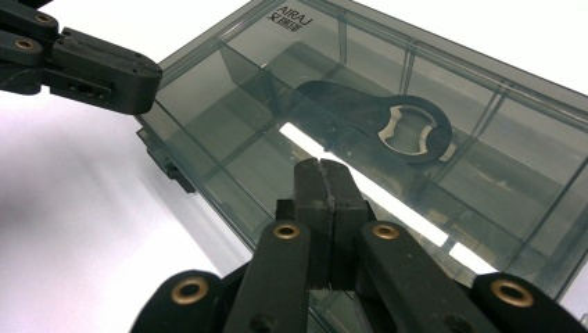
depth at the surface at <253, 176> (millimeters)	174
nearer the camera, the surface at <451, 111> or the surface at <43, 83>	surface at <43, 83>
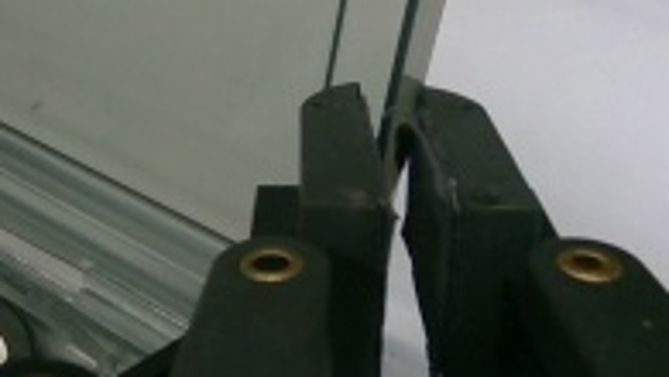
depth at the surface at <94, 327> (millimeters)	166
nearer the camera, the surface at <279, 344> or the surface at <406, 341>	surface at <279, 344>
